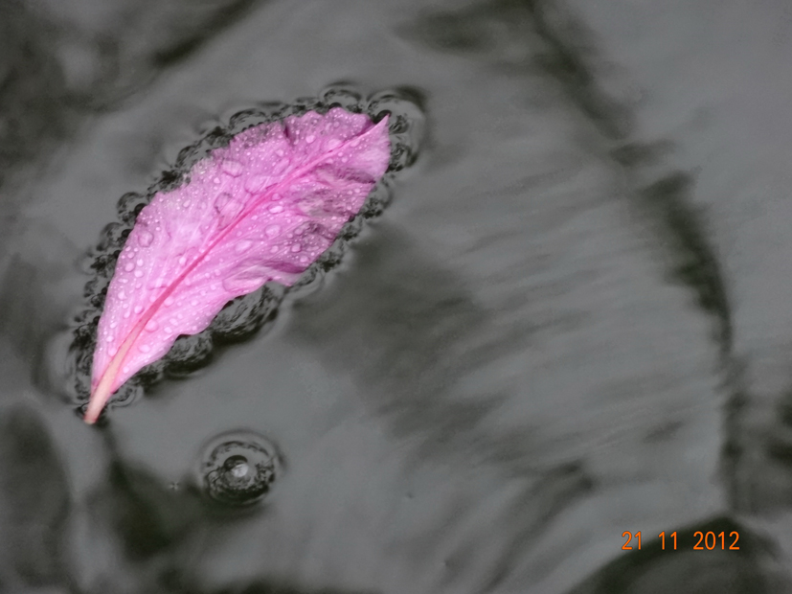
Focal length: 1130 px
Input: In this picture, how far from the camera is the air bubble on water seen at [238, 468] (inches)? Roughly is fine. Use a full sentence.
Output: The estimated depth of the air bubble on water seen at [238, 468] from the camera is 6 inches.
Input: How far is it from the spot at [58, 502] over to the pink leaf seen at [232, 234] (inches)? Roughly is fine. Use a full sentence.
Output: The Euclidean distance from the spot at [58, 502] to the pink leaf seen at [232, 234] measures 2 inches.
Input: 16 inches: is the spot at [729, 351] farther than that from the camera? Yes or no?
Output: no
Input: What distance is the pink leaf from the camera at (inches)? Roughly is fine. Use a full sentence.
Output: The pink leaf sits 6 inches from the camera.
Input: Work out how far the spot at [58, 502] is from the camera's viewpoint. I need it in inches. Roughly is fine. Use a full sentence.
Output: The depth of the spot at [58, 502] is 6 inches.
